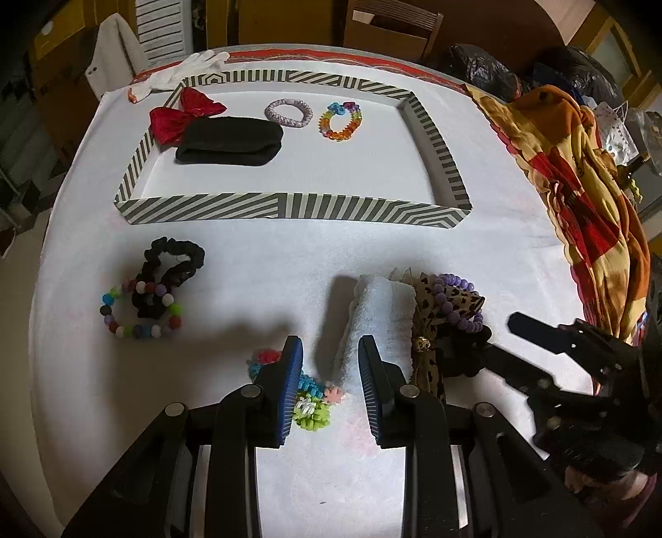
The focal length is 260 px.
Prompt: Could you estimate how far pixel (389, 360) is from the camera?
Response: 6.2in

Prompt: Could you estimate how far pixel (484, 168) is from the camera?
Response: 12.6in

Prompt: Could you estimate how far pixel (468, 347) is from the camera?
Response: 7.2in

